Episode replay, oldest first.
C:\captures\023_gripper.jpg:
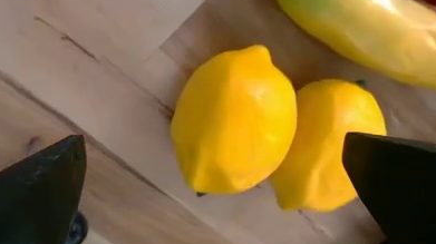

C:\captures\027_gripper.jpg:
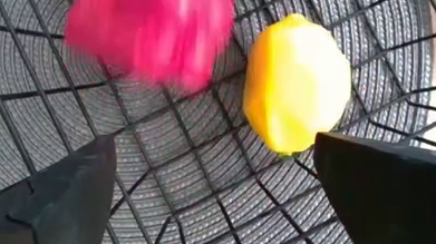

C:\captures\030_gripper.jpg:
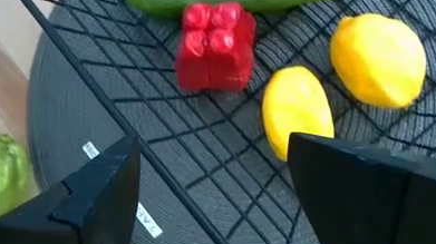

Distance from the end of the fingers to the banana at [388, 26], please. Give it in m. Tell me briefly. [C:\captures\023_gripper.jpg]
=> Around 0.094 meters, I'd say.
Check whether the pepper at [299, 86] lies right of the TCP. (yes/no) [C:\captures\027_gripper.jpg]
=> yes
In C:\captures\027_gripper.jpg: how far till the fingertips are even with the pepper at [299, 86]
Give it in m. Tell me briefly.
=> That'd be 0.070 meters.
